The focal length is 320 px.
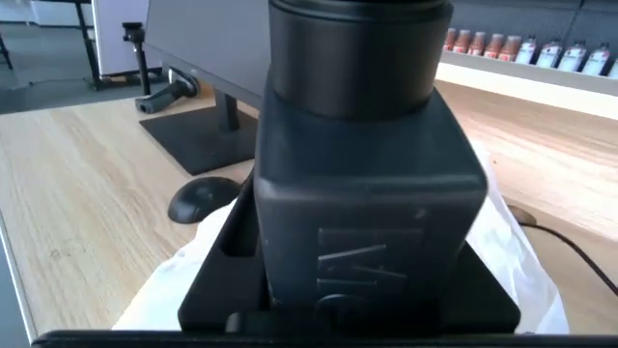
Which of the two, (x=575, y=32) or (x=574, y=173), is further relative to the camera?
(x=575, y=32)

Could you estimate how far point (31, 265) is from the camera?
0.885 feet

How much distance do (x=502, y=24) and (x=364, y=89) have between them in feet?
6.976

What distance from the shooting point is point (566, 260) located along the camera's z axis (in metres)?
0.335

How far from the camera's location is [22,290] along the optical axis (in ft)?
0.813

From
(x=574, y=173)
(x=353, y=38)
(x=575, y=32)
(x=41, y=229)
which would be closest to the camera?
(x=353, y=38)

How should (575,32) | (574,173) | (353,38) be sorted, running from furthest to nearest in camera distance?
(575,32)
(574,173)
(353,38)

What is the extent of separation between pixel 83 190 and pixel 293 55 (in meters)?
0.410

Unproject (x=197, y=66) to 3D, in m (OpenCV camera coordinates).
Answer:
(-0.162, -0.157, 0.461)

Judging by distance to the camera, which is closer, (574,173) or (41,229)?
(41,229)

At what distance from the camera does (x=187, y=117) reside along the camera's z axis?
56.8 cm

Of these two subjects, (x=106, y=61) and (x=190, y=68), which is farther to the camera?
(x=106, y=61)

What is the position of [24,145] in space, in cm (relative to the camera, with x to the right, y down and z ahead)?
(-41.0, -4.0, 45.2)

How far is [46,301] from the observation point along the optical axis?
24.1cm

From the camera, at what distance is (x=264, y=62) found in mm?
358

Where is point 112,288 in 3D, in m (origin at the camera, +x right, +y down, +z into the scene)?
(-0.161, 0.095, 0.257)

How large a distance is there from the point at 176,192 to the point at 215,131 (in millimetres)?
188

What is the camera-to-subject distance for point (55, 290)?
250mm

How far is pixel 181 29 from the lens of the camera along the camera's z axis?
494 millimetres

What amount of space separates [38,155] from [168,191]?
0.215 meters

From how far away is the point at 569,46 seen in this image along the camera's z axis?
1564 millimetres

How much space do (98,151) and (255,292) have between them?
0.489m
